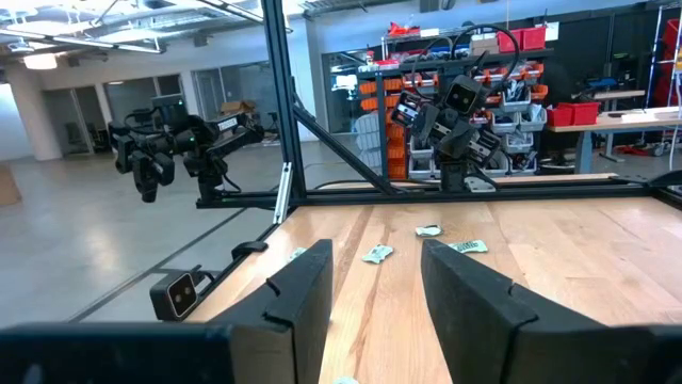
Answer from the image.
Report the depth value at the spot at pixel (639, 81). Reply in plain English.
The photo places the spot at pixel (639, 81) at a depth of 373 cm.
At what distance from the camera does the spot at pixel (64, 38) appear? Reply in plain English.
The spot at pixel (64, 38) sits 465 cm from the camera.
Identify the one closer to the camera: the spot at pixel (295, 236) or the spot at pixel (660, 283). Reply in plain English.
Comparing the spot at pixel (295, 236) and the spot at pixel (660, 283), the smaller distance from the camera belongs to the spot at pixel (660, 283).
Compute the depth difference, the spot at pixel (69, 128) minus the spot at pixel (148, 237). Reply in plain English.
The depth of the spot at pixel (69, 128) minus the depth of the spot at pixel (148, 237) comes out to 225 cm.
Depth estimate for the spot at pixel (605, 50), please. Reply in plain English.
The photo places the spot at pixel (605, 50) at a depth of 377 cm.
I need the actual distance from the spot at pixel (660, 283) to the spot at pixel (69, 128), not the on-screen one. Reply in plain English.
The vector from the spot at pixel (660, 283) to the spot at pixel (69, 128) has a length of 675 cm.
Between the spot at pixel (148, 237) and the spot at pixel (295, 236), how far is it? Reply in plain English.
The actual distance between the spot at pixel (295, 236) and the spot at pixel (148, 237) is close to 286 cm.
